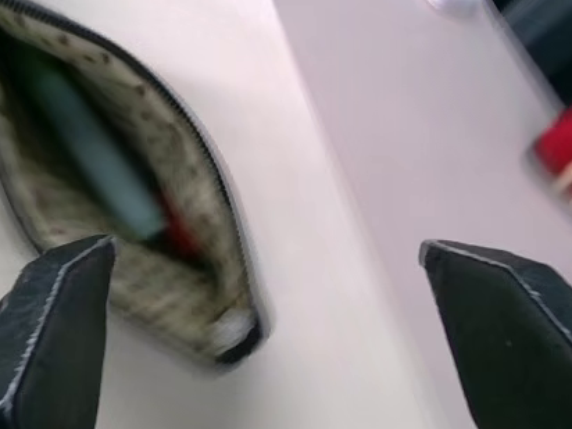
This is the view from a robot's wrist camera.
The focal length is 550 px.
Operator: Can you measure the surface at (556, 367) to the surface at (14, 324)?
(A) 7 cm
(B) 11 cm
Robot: (A)
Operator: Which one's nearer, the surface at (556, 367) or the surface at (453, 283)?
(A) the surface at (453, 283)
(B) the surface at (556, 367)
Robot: (B)
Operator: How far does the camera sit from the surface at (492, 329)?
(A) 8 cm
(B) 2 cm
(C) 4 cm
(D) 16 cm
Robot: (A)
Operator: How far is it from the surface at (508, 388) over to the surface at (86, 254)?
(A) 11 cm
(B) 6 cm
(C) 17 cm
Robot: (B)
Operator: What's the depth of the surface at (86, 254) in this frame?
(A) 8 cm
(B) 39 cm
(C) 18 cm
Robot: (A)
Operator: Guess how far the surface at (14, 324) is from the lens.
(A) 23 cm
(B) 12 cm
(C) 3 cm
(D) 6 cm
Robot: (D)
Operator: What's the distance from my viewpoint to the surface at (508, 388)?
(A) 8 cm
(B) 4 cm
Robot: (A)
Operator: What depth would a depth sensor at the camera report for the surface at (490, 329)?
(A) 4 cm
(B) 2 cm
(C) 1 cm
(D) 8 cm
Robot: (D)
